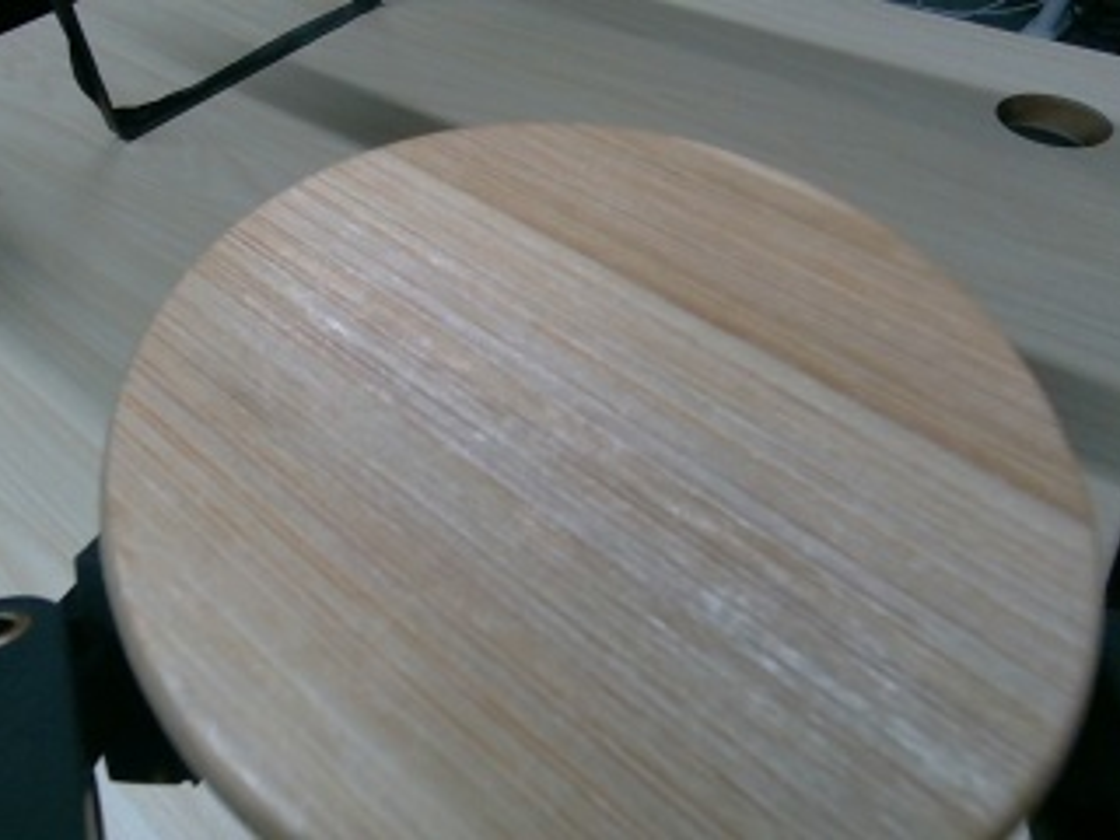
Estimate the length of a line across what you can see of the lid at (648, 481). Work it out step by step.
True size ≈ 8.9 cm
Edge pixels: (106, 481), (1083, 481)
Size in the image = 1083 - 106 = 977 px
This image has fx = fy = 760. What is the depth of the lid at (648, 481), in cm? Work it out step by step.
Depth = focal length × true size / size in the image = 760 × 8.9 / 977 = 6.9 cm
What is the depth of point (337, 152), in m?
0.380
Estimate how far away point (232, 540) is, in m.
0.066
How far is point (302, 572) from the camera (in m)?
0.065
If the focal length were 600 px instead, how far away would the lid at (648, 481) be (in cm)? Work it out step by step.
Depth = focal length × true size / size in the image = 600 × 8.9 / 977 = 5.5 cm
